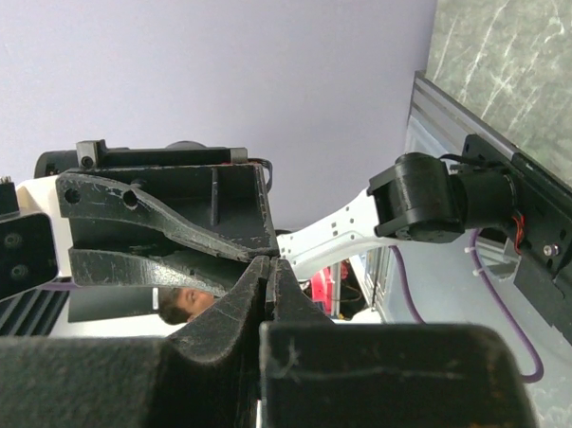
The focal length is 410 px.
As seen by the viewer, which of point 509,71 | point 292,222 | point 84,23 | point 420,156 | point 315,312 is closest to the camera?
point 315,312

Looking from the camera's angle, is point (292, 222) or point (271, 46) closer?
point (271, 46)

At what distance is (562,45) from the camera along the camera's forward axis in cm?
36.2

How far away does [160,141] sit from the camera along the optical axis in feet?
2.206

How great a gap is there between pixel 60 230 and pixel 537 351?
0.456 metres

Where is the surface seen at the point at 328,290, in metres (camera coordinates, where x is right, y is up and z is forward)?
(0.150, -0.268, 1.445)

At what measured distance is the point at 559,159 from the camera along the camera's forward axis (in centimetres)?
37.7

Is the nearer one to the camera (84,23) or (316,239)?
(316,239)

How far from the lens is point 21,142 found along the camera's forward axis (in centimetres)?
64.7

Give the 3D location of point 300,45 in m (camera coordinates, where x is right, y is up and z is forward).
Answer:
(0.021, 0.251, 0.612)

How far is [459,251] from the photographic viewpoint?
572 millimetres

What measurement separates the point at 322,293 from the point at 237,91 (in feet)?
3.195

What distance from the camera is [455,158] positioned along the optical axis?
0.438 m

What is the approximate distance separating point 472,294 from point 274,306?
1.710 feet

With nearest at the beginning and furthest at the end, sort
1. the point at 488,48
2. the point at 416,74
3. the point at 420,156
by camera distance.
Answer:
the point at 420,156 → the point at 488,48 → the point at 416,74

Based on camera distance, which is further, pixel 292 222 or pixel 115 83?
pixel 292 222

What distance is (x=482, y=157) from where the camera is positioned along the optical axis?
0.487m

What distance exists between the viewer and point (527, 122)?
1.357 ft

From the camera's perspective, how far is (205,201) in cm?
20.9

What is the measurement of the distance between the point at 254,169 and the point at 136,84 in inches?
19.08

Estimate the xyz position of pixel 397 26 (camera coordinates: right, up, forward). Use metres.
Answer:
(0.168, 0.282, 0.614)

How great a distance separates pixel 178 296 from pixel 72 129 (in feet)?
1.737

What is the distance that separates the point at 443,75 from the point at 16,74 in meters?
0.613
